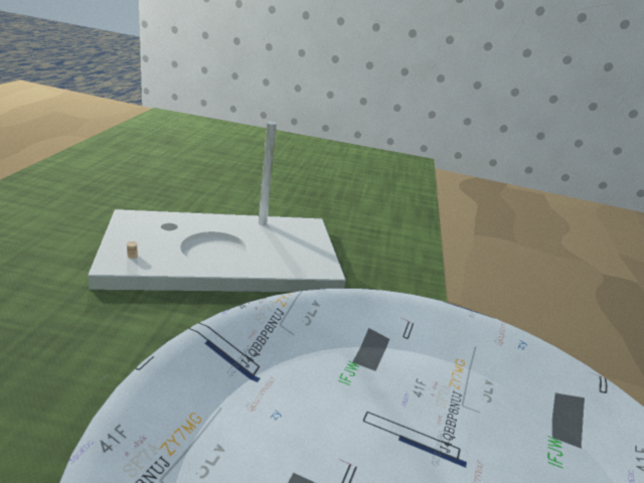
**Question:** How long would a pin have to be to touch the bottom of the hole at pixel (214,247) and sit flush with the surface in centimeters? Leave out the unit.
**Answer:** 0.4

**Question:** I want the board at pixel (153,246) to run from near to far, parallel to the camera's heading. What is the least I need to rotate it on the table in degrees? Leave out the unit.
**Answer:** 76

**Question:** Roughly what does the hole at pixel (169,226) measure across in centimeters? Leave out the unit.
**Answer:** 1.0

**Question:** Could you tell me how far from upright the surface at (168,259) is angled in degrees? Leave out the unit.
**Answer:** 90

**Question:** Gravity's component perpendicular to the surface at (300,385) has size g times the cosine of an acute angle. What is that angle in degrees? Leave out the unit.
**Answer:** 0

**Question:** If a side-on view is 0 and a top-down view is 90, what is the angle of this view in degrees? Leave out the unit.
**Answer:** 28

